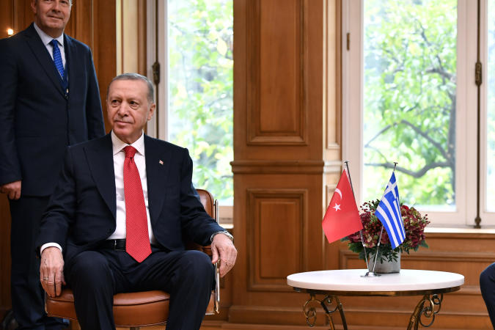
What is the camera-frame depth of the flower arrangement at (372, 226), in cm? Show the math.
Opposite edges: (342, 239), (425, 239)
Real span across the line of sight ≈ 32.8 cm
Apparent span = 425 − 342 = 83 px
Focal length ≈ 1780 px
Distance = focal length × real span ÷ apparent span = 1780 × 32.8 ÷ 83 = 703.4 cm
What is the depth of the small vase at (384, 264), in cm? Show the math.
Opposite edges: (367, 264), (400, 261)
Real span across the line of sight ≈ 13.4 cm
Apparent span = √((400 − 367)² + (264 − 261)²) = 33 px
Distance = focal length × real span ÷ apparent span = 1780 × 13.4 ÷ 33 = 722.8 cm
